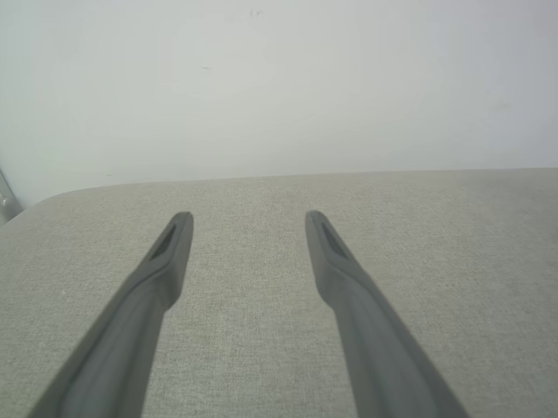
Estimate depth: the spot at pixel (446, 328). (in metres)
0.227 m.
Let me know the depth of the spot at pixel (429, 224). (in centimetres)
33.9 cm.
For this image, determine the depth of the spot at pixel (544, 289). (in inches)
10.1 in.
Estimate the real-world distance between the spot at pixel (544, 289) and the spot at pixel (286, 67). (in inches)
20.8 in.
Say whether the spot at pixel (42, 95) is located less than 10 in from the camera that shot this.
No.
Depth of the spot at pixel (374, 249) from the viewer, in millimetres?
301 mm.
